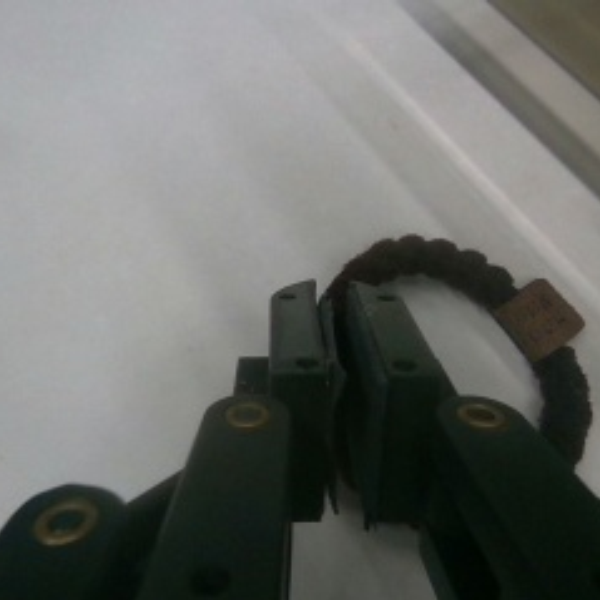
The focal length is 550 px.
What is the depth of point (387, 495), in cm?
7.6
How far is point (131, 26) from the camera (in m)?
0.156
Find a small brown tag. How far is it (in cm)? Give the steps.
Position in the image: (538, 320)
Edge pixels: (517, 293), (560, 345)
Size in pixels = sqrt((560 - 517)^2 + (345 - 293)^2) = 67 px
Physical size: about 1.2 cm
Distance from the camera = focal length * physical size / size in pixels = 550 * 1.2 / 67 = 9.9 cm
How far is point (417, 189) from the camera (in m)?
0.137
